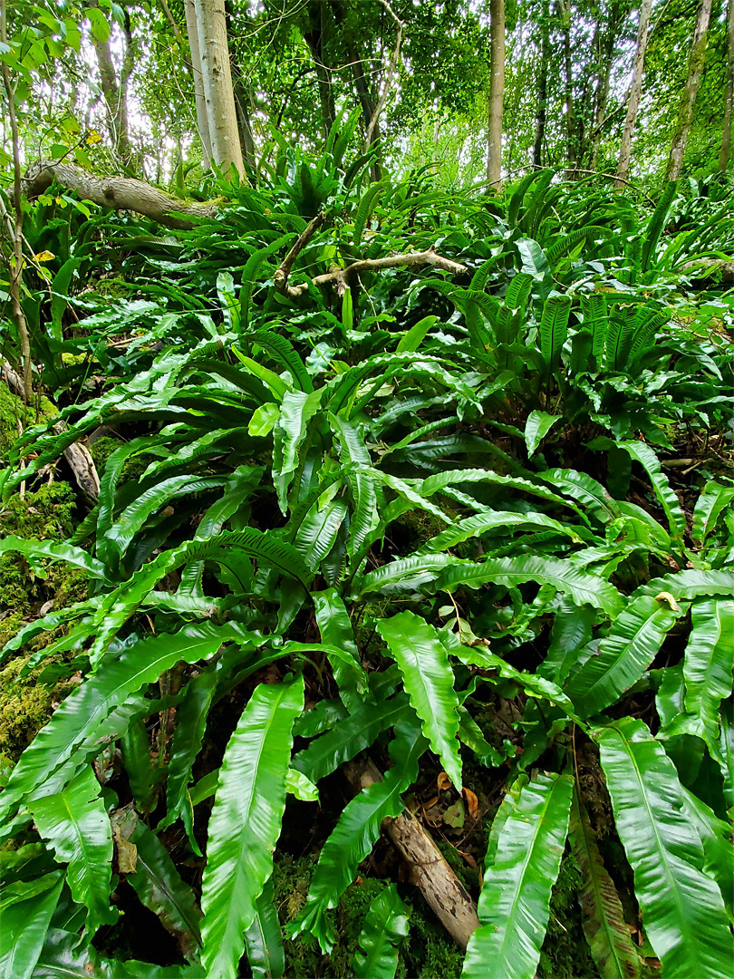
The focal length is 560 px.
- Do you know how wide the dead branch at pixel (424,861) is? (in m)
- approx. 0.04 m
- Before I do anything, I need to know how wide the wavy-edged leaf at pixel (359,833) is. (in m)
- approx. 0.04 m
